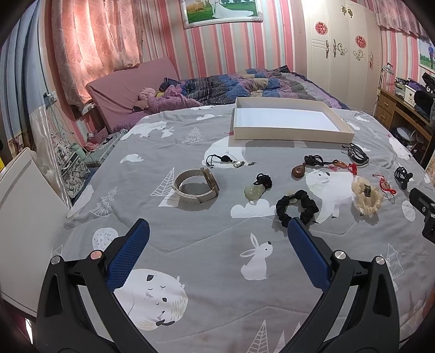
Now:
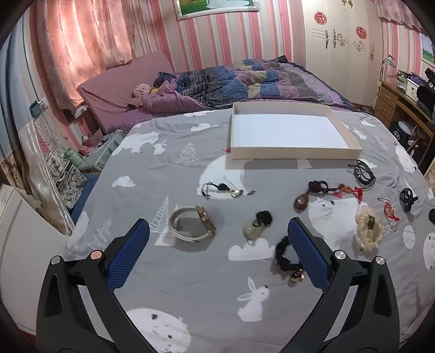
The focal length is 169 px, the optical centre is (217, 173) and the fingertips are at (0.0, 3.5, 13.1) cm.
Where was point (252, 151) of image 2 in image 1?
[253, 130]
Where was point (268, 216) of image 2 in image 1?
[268, 179]
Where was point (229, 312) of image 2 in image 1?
[232, 270]
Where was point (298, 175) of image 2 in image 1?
[294, 152]
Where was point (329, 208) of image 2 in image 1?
[326, 178]
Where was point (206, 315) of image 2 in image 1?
[207, 274]
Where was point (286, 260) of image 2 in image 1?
[287, 216]
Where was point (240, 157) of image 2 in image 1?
[242, 138]
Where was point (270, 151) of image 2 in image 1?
[269, 132]
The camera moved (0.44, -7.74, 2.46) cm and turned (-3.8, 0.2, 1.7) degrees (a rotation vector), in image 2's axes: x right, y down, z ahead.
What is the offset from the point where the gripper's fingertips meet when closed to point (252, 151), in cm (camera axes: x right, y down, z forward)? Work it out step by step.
Match in image 1: (253, 130)
Lens distortion: small
Corrected for the turn = (253, 130) rotated by (3.8, -0.2, -1.7) degrees = (252, 117)
Shift in y = 117 - 151 = -34 px
Pixels from centre = 117 - 173 = -56 px
Depth = (focal length * move down - pixels from centre * move ahead) / shift = (169 * (-7.74) - (-56) * 2.46) / (-34) = (-1308.06 - (-137.76)) / (-34) = -1170.3 / (-34) = 34.4 cm
Right of the camera = (x - centre x) * depth / focal length = (252 - 217) * 34.4 / 169 = 7.1 cm
Down from the camera = (y - centre y) * depth / focal length = (151 - 173) * 34.4 / 169 = -4.5 cm
Offset = (right, down, depth) - fingertips = (7.1, -4.5, 34.4) - (0.0, 3.5, 13.1) = (7.1, -8.0, 21.3) cm
Between the fingers? no
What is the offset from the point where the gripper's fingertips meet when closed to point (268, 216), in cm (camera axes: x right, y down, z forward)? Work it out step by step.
Match in image 1: (268, 179)
Lens distortion: small
Corrected for the turn = (268, 179) rotated by (3.8, -0.2, -1.7) degrees = (267, 166)
Shift in y = 166 - 216 = -50 px
Pixels from centre = 166 - 173 = -7 px
Depth = (focal length * move down - pixels from centre * move ahead) / shift = (169 * (-7.74) - (-7) * 2.46) / (-50) = (-1308.06 - (-17.22)) / (-50) = -1290.84 / (-50) = 25.8 cm
Right of the camera ≈ 8.3 cm
Down from the camera ≈ 7.0 cm
Offset = (right, down, depth) - fingertips = (8.3, 7.0, 25.8) - (0.0, 3.5, 13.1) = (8.3, 3.5, 12.7) cm
Between the fingers? no
